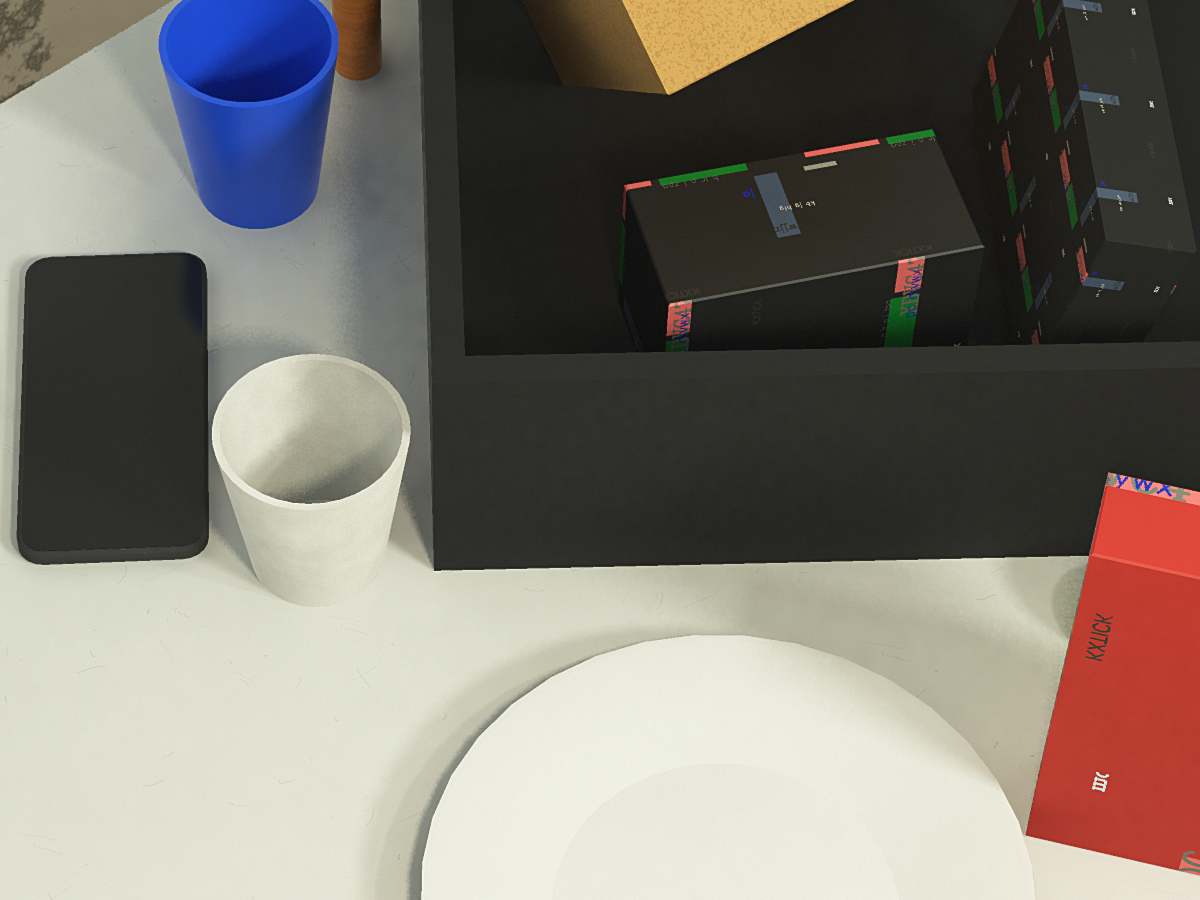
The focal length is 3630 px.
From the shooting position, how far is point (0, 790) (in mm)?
1381

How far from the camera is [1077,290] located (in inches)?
56.99

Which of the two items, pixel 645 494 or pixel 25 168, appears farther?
pixel 25 168

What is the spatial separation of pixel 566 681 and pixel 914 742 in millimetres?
135

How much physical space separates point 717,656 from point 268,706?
175mm

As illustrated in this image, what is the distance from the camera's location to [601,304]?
1.534 metres

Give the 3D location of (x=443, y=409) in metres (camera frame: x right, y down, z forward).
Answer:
(-0.059, -0.015, 1.368)

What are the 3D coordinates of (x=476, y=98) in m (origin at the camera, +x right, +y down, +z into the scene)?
(-0.055, -0.156, 1.605)

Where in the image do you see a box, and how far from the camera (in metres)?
(802, 253), 1.456 metres

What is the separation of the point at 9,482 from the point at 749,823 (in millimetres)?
336

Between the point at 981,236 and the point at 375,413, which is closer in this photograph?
the point at 375,413

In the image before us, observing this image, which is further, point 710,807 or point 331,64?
point 331,64

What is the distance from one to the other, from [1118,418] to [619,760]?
0.762ft

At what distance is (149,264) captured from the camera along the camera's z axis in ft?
5.029

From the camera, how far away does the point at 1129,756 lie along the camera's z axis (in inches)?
52.13

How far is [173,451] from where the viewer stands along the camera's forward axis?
147.2 cm

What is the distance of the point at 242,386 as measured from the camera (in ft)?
4.605

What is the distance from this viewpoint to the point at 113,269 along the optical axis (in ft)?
5.022
